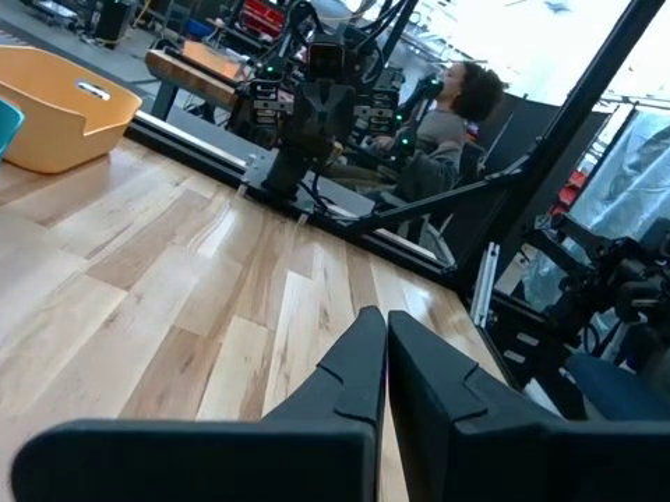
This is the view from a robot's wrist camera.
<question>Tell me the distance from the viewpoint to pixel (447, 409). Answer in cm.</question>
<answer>6.3cm</answer>
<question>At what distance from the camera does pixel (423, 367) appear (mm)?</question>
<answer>75mm</answer>
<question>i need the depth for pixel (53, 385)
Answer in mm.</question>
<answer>273mm</answer>
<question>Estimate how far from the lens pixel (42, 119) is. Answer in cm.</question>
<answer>44.4cm</answer>
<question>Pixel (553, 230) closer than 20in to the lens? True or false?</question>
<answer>false</answer>
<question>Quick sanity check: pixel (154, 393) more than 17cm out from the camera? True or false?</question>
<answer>true</answer>
